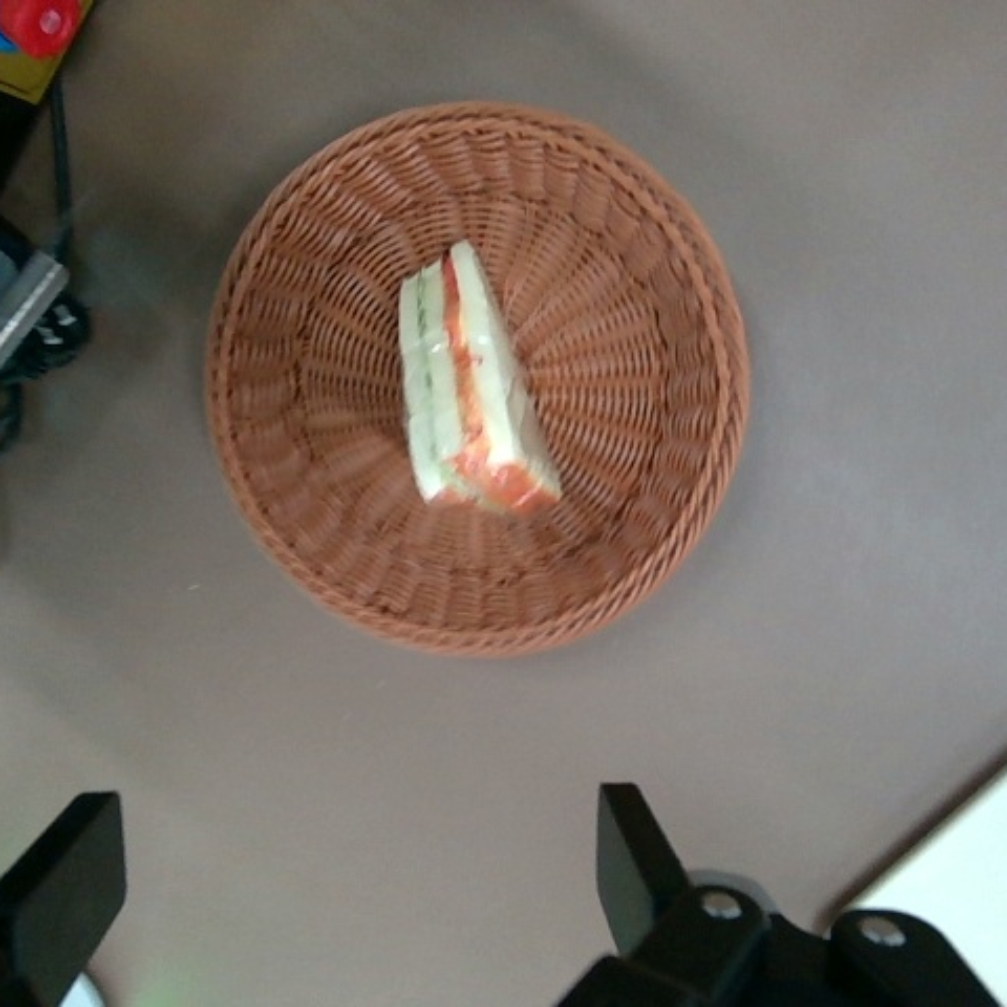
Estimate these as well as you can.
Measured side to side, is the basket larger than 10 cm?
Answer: Yep
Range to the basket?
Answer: 43.0 cm from the camera.
